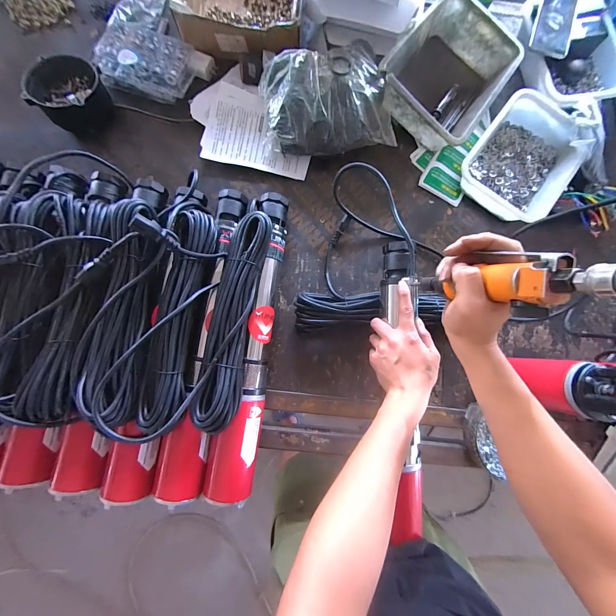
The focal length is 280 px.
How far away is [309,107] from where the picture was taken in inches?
20.30

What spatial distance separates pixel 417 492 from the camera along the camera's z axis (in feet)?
1.481

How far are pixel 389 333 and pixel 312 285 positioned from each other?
18.6 cm

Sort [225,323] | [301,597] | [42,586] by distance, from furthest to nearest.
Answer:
[42,586] → [225,323] → [301,597]

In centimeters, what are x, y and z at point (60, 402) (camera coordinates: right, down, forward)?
(-34.6, 13.2, 38.6)

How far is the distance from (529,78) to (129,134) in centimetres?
87.8

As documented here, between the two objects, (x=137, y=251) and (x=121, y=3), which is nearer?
(x=137, y=251)

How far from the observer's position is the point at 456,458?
0.529 metres

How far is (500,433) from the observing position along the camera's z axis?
310 millimetres

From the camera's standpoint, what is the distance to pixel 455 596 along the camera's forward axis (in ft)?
1.243

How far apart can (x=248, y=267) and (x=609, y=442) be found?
29.53 inches

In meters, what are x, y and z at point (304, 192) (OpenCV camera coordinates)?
(-0.008, -0.243, 0.581)

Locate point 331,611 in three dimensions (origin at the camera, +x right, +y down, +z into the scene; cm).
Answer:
(1.9, 24.1, 22.0)

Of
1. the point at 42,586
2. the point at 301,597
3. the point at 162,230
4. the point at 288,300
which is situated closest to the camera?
the point at 301,597

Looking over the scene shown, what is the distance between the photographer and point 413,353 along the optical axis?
1.350 feet

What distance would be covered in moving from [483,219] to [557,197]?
0.418 ft

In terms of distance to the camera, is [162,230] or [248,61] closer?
[162,230]

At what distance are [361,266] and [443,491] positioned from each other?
1.373 meters

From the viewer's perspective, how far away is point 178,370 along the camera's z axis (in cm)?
41.5

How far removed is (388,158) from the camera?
60.1 cm

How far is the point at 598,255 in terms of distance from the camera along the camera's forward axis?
0.582 meters

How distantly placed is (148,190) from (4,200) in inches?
7.95

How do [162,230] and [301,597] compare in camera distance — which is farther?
[162,230]
